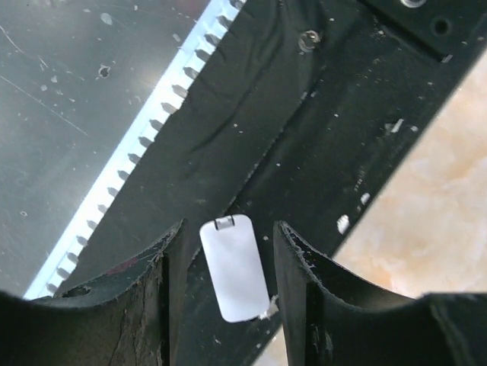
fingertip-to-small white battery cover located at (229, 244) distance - 2.6cm
